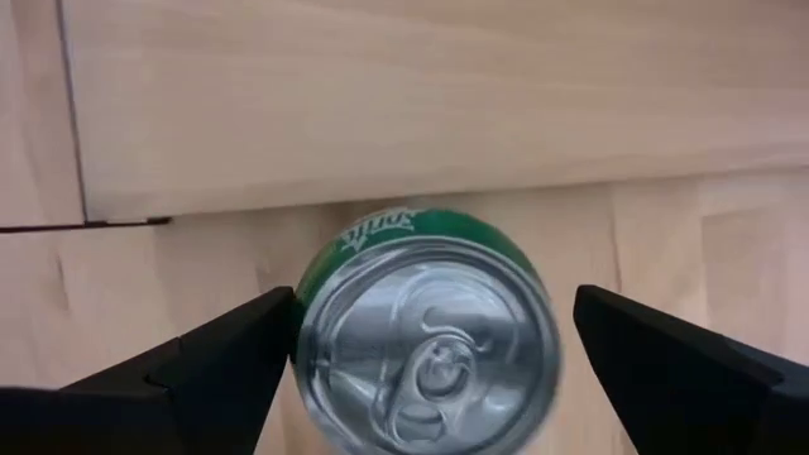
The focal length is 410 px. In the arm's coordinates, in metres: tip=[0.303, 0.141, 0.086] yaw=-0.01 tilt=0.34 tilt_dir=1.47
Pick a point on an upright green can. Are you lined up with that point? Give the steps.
Upright green can: pixel (424, 334)
Spot straight below the gripper: (441, 299)
Offset right in the picture ≈ -0.006 m
Offset up in the picture ≈ -0.005 m
Picture right, in the arm's axes = (cos(yaw), sin(yaw)) = (cos(-0.01), sin(-0.01)) = (1.000, -0.010)
Picture up, in the arm's axes = (-sin(yaw), cos(yaw)) = (0.010, 1.000)
Move = offset right × picture right + offset up × picture up = -0.006 × (1.000, -0.010) + (-0.005) × (0.010, 1.000) = (-0.006, -0.005) m
New position = tip + move = (0.303, 0.141) + (-0.006, -0.005) = (0.297, 0.136) m
Length of the move = √((-0.006)² + (-0.005)²) = 0.008 m
Lined up (within 0.02 m)? 0.008 < 0.02, so yes
